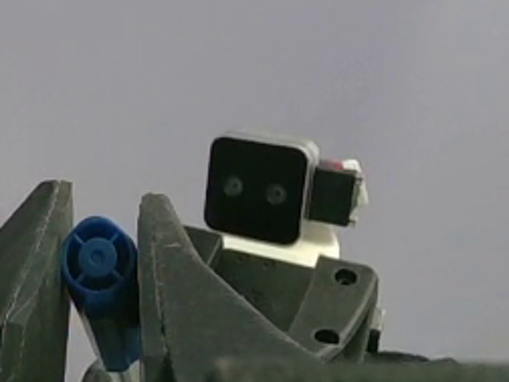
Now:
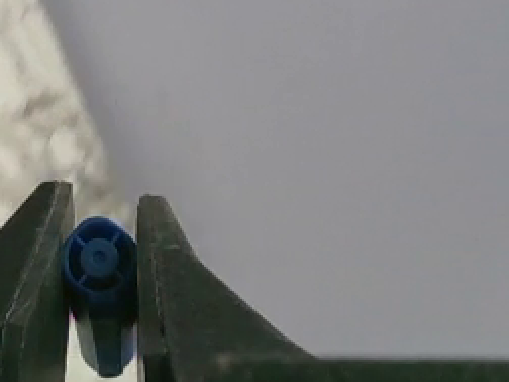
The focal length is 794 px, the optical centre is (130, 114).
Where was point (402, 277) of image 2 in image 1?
hidden
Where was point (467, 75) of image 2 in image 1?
hidden
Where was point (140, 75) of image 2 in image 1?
out of view
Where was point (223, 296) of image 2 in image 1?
on the gripper
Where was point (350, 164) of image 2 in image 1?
hidden
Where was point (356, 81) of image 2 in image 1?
[158, 179]
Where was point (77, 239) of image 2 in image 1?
on the gripper
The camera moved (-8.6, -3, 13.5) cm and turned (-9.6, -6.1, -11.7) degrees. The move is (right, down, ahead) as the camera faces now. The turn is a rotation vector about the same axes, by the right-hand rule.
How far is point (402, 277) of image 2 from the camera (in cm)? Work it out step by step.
In image 1: hidden, so can't triangulate
Estimated depth ≈ 70.9 cm
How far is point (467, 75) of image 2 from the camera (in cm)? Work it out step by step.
In image 1: hidden, so can't triangulate
Estimated depth ≈ 69.2 cm
